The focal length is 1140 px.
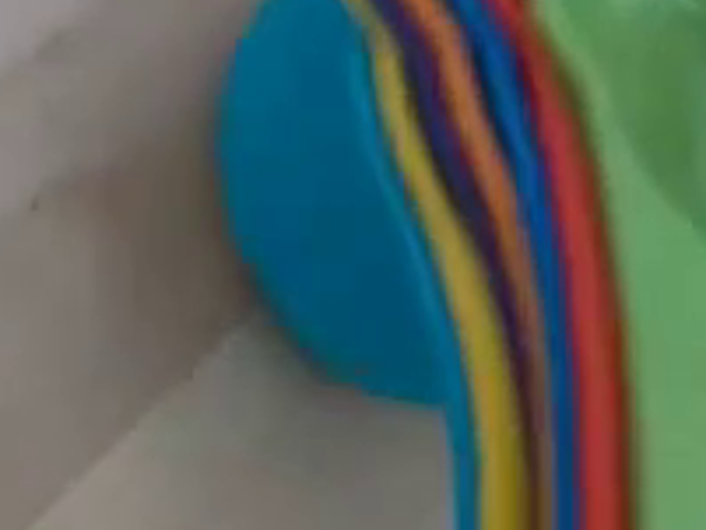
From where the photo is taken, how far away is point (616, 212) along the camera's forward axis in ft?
0.411

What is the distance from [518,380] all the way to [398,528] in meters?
0.064

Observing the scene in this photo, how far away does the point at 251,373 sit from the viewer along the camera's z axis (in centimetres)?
17.6

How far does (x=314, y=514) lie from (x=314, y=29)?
0.240 ft

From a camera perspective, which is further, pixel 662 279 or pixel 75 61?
pixel 75 61

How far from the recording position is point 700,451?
126 millimetres

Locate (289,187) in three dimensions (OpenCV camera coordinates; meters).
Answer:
(-0.008, -0.010, 0.162)

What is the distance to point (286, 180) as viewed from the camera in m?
0.162

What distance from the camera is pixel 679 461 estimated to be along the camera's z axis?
124 millimetres

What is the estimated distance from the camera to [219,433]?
0.171 metres

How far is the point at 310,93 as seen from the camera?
0.151 metres

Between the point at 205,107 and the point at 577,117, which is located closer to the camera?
the point at 577,117

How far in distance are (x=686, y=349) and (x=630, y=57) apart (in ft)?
0.128

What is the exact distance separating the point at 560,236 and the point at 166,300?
0.068 m

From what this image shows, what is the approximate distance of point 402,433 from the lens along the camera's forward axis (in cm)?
18.8

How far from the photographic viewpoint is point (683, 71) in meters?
0.152

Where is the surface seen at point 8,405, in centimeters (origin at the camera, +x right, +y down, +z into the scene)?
(-4.4, 1.9, 15.7)

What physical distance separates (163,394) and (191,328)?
1.1 centimetres

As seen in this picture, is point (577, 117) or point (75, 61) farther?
point (75, 61)

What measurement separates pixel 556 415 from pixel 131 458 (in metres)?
0.067

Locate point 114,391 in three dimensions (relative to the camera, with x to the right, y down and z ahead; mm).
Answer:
(-32, 18, 164)
